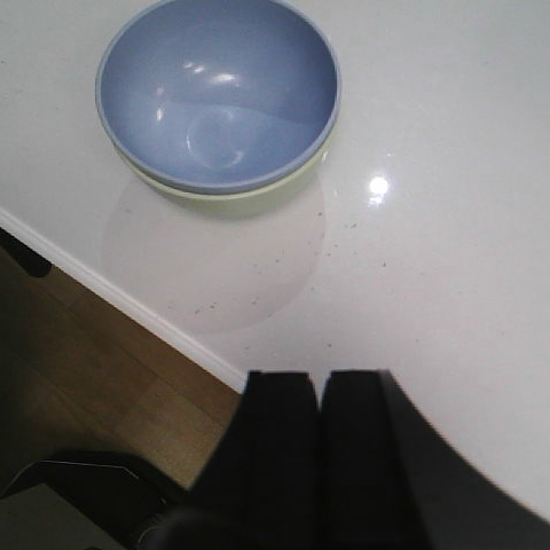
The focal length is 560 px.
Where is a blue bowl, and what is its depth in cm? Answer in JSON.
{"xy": [219, 92], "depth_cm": 37.2}
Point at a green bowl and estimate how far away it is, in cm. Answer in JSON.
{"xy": [221, 191], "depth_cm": 29.6}
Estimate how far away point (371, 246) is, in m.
0.353
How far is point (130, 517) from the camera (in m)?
0.963
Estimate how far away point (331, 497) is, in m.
0.080
